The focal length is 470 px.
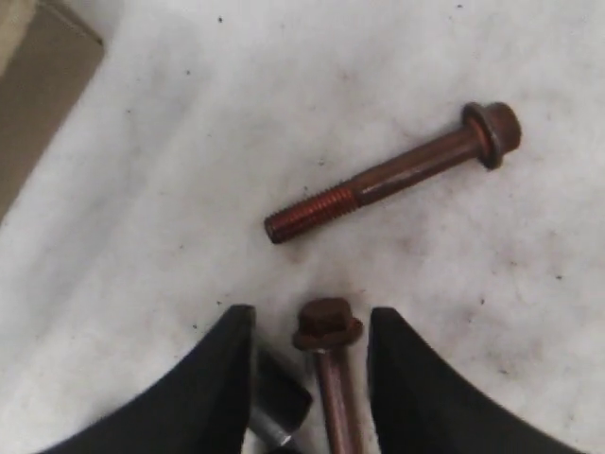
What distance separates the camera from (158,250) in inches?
5.60

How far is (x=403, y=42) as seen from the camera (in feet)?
0.456

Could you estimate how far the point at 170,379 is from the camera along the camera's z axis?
3.16 inches

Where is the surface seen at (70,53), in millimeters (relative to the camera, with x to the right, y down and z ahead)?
(-60, -40, 121)

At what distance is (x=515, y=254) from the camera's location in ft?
0.468

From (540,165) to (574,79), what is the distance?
0.089 ft

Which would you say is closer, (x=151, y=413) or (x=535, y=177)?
(x=151, y=413)

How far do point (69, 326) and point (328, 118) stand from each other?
0.331 ft

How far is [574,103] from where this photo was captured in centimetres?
14.0

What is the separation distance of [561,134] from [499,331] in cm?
6.2

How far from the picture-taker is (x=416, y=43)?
0.456ft

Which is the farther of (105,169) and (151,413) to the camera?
(105,169)

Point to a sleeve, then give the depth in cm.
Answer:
(279, 415), 13.1 cm

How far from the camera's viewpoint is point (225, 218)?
14.2 centimetres

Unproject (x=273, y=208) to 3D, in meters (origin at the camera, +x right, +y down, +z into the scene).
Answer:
(-0.009, 0.001, 0.141)

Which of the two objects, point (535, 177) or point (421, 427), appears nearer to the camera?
point (421, 427)

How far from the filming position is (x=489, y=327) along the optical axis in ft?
0.472

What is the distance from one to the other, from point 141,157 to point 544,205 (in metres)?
0.122
